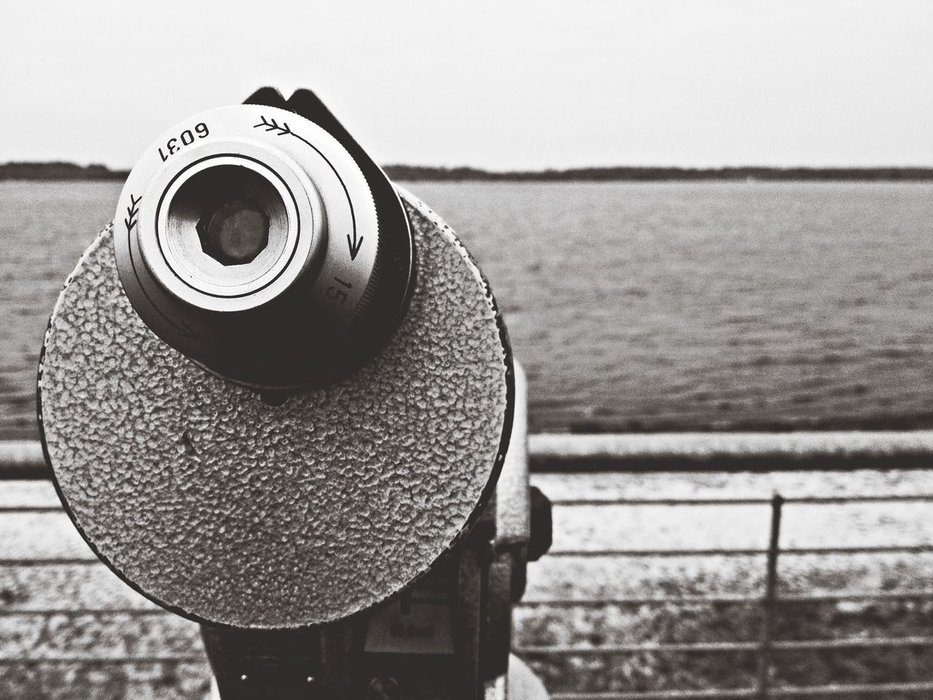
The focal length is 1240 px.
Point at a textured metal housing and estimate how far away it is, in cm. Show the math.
Position in the image: (278, 466)
Opposite edges: (54, 469), (509, 429)
Size in pixels = √((509 - 54)² + (469 - 429)²) = 457 px
True size ≈ 14.4 cm
Depth = focal length × true size / size in pixels = 1240 × 14.4 / 457 = 39.1 cm
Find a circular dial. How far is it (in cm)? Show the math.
Position in the image: (259, 247)
Opposite edges: (145, 155), (380, 343)
Size in pixels = √((380 - 145)² + (343 - 155)²) = 301 px
True size ≈ 8.6 cm
Depth = focal length × true size / size in pixels = 1240 × 8.6 / 301 = 35.4 cm
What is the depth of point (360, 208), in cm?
35.8
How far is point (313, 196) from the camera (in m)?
0.346
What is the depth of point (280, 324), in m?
0.347
